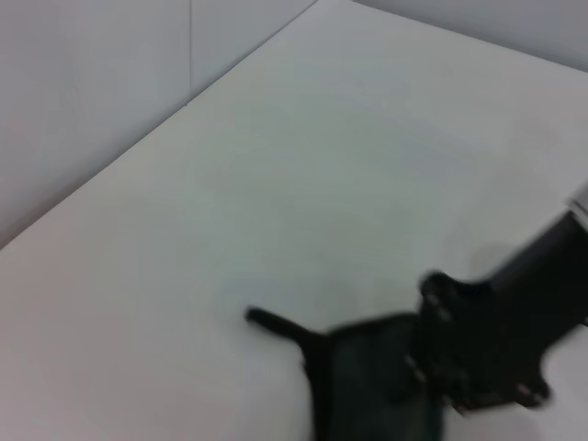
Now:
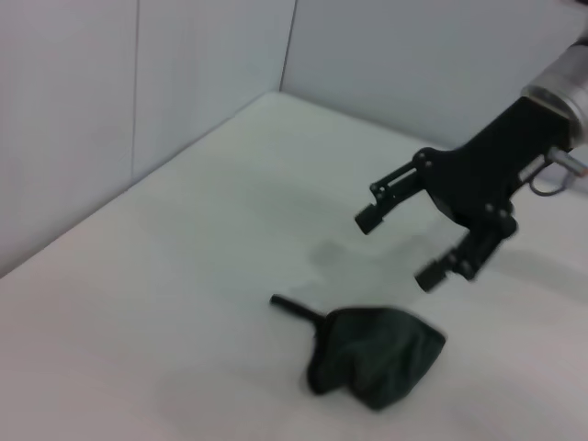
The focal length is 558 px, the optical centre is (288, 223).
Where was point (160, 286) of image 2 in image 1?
[228, 199]
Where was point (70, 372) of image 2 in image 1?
[149, 282]
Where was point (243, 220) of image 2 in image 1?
[308, 131]
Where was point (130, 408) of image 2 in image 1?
[209, 316]
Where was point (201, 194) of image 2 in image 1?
[263, 105]
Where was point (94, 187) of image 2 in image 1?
[156, 101]
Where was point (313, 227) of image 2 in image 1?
[381, 137]
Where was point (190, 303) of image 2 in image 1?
[259, 216]
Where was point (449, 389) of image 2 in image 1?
hidden
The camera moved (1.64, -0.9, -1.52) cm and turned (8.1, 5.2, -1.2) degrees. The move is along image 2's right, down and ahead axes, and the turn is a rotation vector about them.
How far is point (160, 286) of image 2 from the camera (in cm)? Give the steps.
Match in image 1: (228, 199)
Lens distortion: small
Corrected for the turn = (228, 199) rotated by (-8.1, -5.2, 1.2) degrees = (175, 277)
Disparity in x = 175 - 160 = 15 px
Pixels from centre = 175 - 288 = -113 px
Depth = (focal length × move right - pixels from centre × move ahead) / disparity = (558 × 1.64 - (-113) × (-1.52)) / 15 = (915.12 - 171.76) / 15 = 743.36 / 15 = 49.6 cm
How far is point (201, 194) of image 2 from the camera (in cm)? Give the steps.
Match in image 1: (263, 105)
Lens distortion: small
Corrected for the turn = (263, 105) rotated by (-8.1, -5.2, 1.2) degrees = (214, 184)
Disparity in x = 214 - 201 = 13 px
Pixels from centre = 214 - 288 = -74 px
Depth = (focal length × move right - pixels from centre × move ahead) / disparity = (558 × 1.64 - (-74) × (-1.52)) / 13 = (915.12 - 112.48) / 13 = 802.64 / 13 = 61.7 cm
